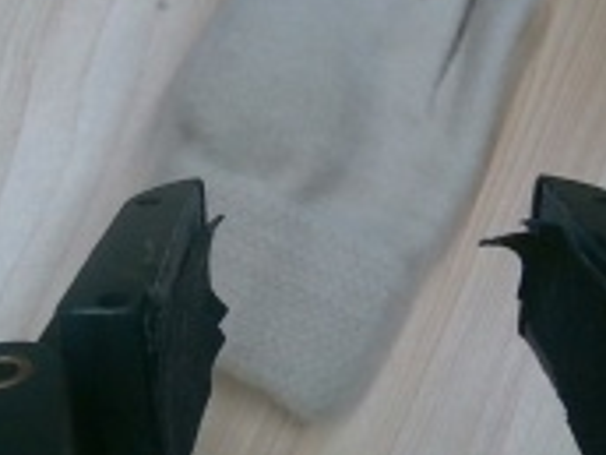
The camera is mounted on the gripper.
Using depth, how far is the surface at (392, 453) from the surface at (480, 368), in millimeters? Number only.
36
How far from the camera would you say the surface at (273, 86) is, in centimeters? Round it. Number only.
21
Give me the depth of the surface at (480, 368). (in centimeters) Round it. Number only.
22
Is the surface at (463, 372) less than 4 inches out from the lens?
no
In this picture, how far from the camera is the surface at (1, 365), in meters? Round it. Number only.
0.08
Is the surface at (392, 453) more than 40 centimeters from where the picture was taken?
no
